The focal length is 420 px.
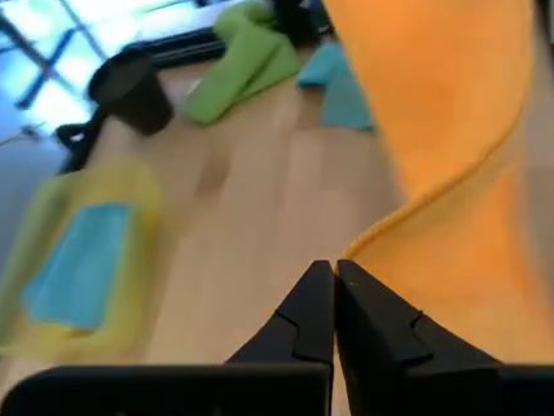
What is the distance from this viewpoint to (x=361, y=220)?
48.6 cm

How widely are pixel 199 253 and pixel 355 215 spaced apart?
0.665ft

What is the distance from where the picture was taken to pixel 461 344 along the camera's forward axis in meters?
0.063

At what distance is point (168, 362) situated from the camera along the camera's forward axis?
0.472m

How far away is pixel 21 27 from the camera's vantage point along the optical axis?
2.992m

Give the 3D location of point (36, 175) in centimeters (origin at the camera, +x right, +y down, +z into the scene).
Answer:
(-125.7, -16.9, 222.9)

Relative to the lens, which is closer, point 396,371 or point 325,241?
point 396,371

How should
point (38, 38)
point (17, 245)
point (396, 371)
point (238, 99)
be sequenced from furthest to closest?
point (38, 38) → point (238, 99) → point (17, 245) → point (396, 371)

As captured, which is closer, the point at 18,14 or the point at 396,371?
the point at 396,371

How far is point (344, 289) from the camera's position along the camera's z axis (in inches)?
3.46

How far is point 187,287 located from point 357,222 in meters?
0.223

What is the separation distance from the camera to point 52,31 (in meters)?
3.054

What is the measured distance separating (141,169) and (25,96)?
8.645ft

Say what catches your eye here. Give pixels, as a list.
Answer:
- orange towel (359,246)

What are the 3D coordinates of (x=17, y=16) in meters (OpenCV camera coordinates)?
(-1.869, -1.381, 3.073)

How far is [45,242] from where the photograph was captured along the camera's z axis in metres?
0.619

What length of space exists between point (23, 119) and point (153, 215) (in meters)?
2.466

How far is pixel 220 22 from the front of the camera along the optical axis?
66.2 cm
